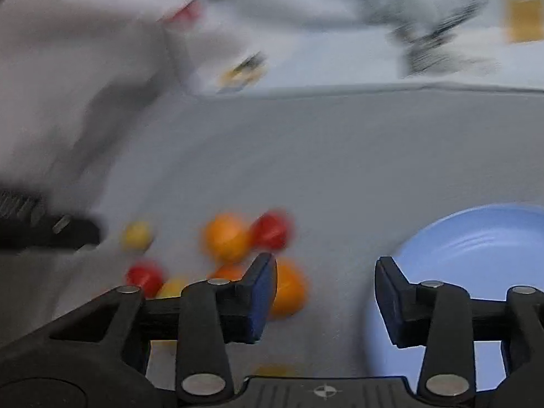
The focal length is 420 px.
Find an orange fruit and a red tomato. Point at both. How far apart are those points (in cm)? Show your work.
Orange fruit: at (224, 237), depth ≈ 31.3 cm
Red tomato: at (273, 230), depth ≈ 32.6 cm
Difference in the image plane ≈ 3.8 cm
Depth difference = 32.6 - 31.3 = 1.3 cm
Distance = √(difference in the image plane² + depth difference²) = √(3.8² + 1.3²) = 4.0 cm
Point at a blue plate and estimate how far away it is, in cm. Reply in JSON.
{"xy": [485, 249], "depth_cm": 30.3}
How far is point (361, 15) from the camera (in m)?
0.55
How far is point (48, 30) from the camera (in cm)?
32.3
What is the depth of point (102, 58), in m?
0.37
